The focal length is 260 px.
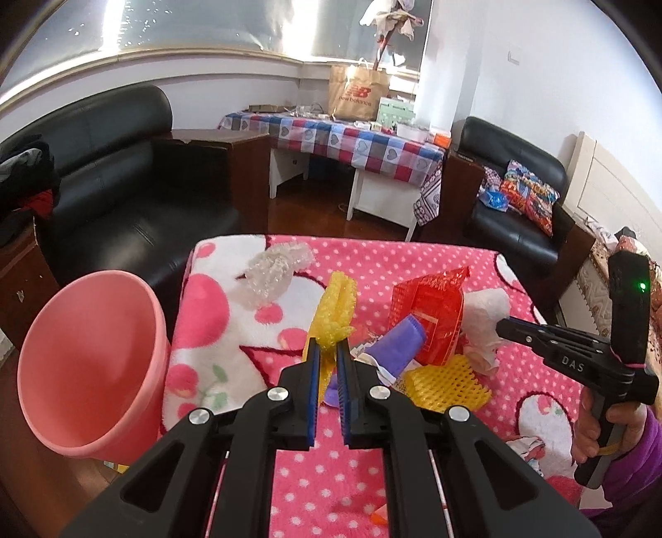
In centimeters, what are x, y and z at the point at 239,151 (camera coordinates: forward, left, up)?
(62.7, 25.4, 36.9)

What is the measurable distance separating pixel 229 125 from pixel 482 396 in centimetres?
172.2

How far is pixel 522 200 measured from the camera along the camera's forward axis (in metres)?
0.996

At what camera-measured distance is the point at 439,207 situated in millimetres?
1067

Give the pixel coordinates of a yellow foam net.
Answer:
[335, 308]

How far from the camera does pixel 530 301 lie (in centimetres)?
33.4

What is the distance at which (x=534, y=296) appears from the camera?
1.047 m

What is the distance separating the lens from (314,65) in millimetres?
1514

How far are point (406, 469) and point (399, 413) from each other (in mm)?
22

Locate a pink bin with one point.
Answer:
(90, 363)

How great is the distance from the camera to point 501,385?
231 millimetres

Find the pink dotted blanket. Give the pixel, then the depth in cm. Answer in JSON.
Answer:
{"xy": [413, 257], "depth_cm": 36.3}

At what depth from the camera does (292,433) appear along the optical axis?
0.221ft

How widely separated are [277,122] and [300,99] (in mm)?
944

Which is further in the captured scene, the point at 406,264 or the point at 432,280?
the point at 406,264

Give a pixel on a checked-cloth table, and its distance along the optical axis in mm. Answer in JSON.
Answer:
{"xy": [351, 141], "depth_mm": 1116}

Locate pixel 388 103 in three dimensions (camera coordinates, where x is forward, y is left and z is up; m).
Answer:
(1.204, -0.348, 1.038)

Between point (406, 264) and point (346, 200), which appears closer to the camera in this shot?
point (406, 264)

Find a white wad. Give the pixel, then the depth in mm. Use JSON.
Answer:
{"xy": [484, 318], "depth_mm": 204}

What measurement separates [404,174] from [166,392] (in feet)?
4.020

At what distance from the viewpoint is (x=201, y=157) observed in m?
0.652

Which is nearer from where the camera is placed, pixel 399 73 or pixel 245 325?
pixel 245 325
